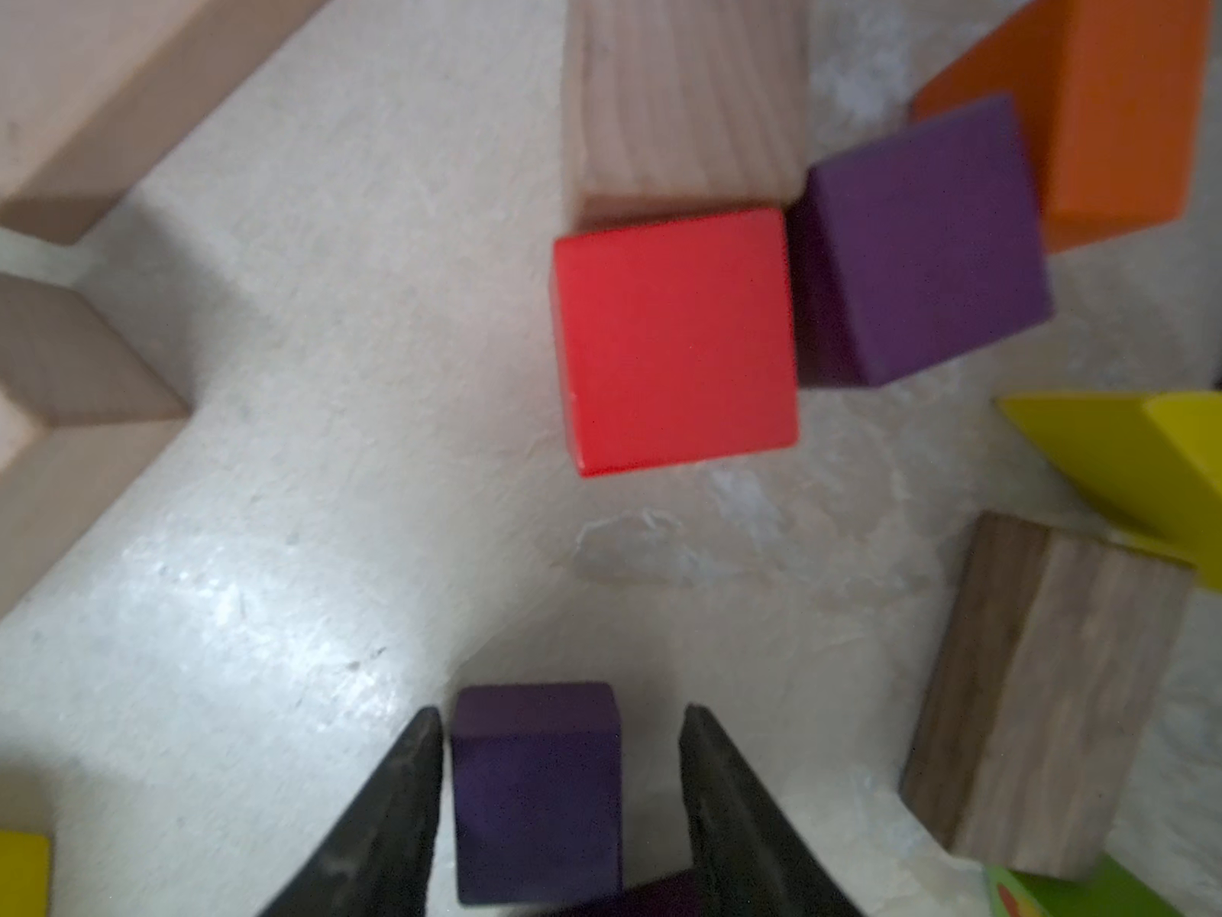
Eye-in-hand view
**Question:** To get the orange block seen at [1109, 120] over to the small purple brick seen at [532, 785], would it have to go right or left in the image?
(A) right
(B) left
**Answer:** B

**Question:** For the red cube seen at [674, 341] to reach the location of the orange block seen at [1109, 120], what distances along the camera's left/right, up/down and forward/back are needed?
(A) 58 millimeters left, then 28 millimeters down, then 0 millimeters forward
(B) 58 millimeters right, then 28 millimeters down, then 0 millimeters forward
(C) 58 millimeters right, then 28 millimeters up, then 0 millimeters forward
(D) 58 millimeters left, then 28 millimeters up, then 0 millimeters forward
**Answer:** C

**Question:** Does the red cube seen at [674, 341] come in wider than 10 millimeters?
(A) No
(B) Yes
**Answer:** B

**Question:** in the photo, does the orange block seen at [1109, 120] have to go down or up to get to the small purple brick seen at [532, 785]?
(A) down
(B) up
**Answer:** A

